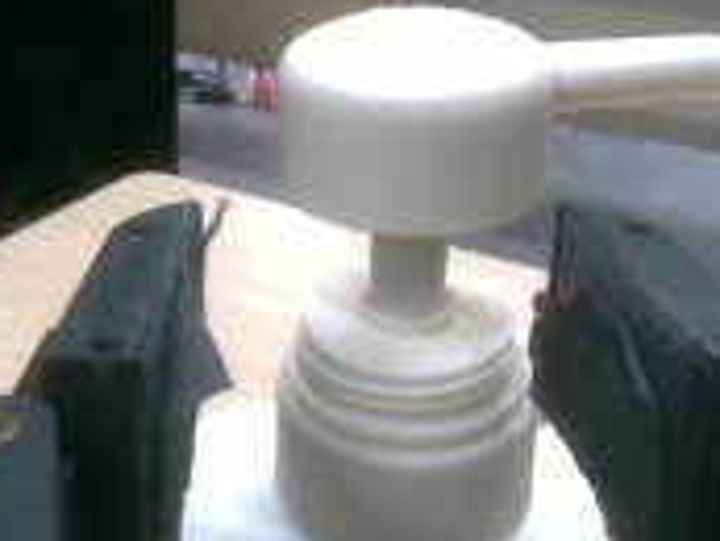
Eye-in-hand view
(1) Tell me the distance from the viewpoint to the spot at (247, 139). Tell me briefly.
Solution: The depth is 2.38 meters.
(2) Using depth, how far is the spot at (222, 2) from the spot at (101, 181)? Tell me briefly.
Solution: Close to 0.54 meters.
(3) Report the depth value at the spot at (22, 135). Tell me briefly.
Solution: 1.48 meters.
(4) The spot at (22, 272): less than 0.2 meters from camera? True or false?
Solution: false
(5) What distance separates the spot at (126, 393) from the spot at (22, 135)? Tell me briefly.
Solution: Estimated: 1.54 meters.
